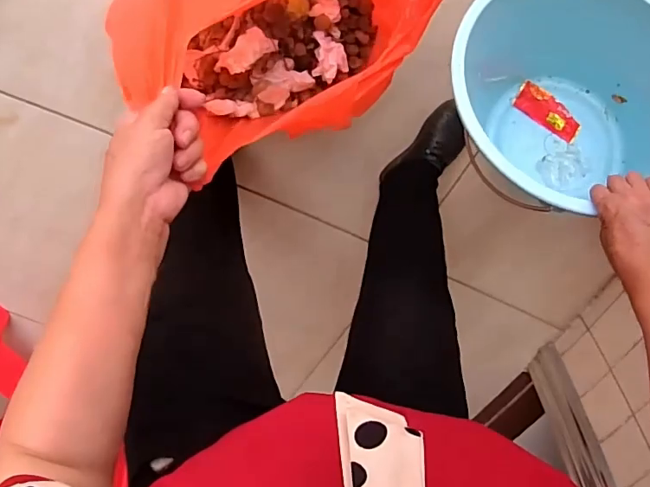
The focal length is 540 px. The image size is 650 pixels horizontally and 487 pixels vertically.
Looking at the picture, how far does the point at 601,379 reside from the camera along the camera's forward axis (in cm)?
130.7

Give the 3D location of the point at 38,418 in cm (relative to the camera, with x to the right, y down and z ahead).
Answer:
(-18.8, 11.6, 30.3)

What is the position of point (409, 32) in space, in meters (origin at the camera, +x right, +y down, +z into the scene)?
(0.119, -0.289, 0.686)

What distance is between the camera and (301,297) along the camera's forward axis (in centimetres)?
118.7

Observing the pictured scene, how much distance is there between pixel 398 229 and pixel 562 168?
304 millimetres

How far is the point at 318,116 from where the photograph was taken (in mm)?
658

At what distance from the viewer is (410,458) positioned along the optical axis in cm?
23.5

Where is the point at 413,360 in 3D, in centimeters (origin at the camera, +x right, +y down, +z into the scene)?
(12.1, 15.7, 70.8)

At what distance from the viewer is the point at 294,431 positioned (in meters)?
0.320

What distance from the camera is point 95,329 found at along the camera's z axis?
333 millimetres

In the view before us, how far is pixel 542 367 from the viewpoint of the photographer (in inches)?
59.18

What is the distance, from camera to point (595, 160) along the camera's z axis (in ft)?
2.578

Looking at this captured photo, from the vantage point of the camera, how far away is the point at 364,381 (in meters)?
0.685
